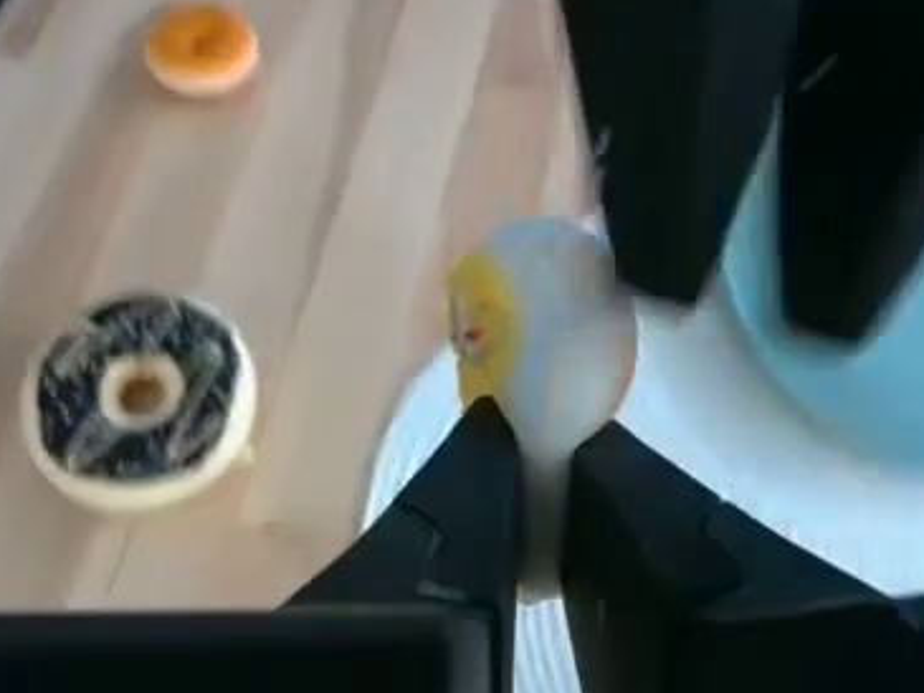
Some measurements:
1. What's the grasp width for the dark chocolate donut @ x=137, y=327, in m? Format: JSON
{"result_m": 0.069}
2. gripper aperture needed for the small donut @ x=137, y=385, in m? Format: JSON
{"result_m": 0.079}
